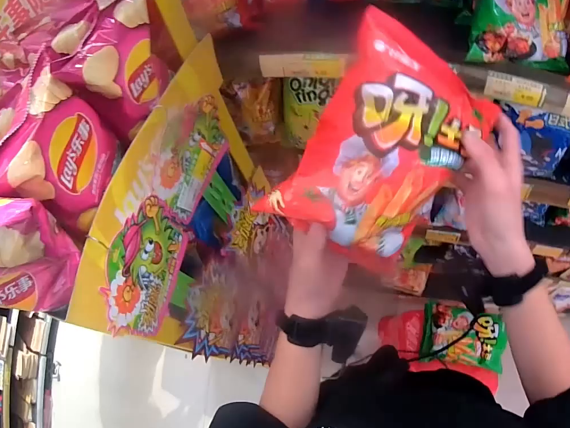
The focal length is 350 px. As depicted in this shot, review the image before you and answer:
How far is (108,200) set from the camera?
307 mm

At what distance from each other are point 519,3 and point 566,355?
416mm

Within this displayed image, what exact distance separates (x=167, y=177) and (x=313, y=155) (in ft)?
0.576

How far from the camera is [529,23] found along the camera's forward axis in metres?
0.299

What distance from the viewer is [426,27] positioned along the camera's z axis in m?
0.485

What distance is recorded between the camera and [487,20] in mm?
325

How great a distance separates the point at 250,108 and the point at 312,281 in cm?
38.3

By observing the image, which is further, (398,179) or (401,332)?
(401,332)

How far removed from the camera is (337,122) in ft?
1.008

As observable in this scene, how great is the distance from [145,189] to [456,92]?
12.78 inches

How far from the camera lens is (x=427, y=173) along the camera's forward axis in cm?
27.7

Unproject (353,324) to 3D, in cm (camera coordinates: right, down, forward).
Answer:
(7.6, 12.5, 37.8)

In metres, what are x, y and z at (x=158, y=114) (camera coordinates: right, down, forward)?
(-0.137, -0.104, 0.341)

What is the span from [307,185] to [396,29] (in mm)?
159

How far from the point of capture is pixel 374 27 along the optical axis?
26.1cm

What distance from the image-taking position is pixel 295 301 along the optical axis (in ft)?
1.232

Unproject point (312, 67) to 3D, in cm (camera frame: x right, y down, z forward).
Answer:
(2.8, -19.6, 44.1)

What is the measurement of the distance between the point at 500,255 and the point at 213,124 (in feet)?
1.216

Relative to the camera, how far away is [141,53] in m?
0.285
